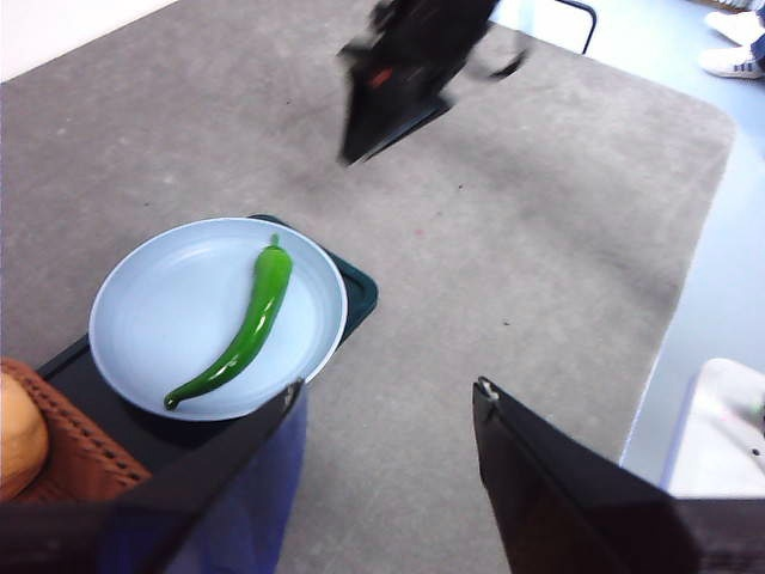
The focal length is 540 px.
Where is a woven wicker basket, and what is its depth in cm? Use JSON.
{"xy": [89, 466], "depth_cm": 34.3}
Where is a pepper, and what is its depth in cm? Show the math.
Pixel: (271, 263)
Endpoints: (198, 395), (289, 257)
Size in pixels = √((289 − 198)² + (395 − 257)²) = 165 px
Actual size ≈ 14.3 cm
Depth = focal length × actual size ÷ size in pixels = 540 × 14.3 ÷ 165 = 46.8 cm
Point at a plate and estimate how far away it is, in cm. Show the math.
Pixel: (169, 310)
Endpoints: (104, 377), (328, 257)
Size in pixels = √((328 − 104)² + (377 − 257)²) = 254 px
Actual size ≈ 20.3 cm
Depth = focal length × actual size ÷ size in pixels = 540 × 20.3 ÷ 254 = 43.2 cm
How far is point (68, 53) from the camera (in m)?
0.691
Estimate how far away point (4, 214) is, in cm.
52.5
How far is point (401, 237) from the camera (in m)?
0.554
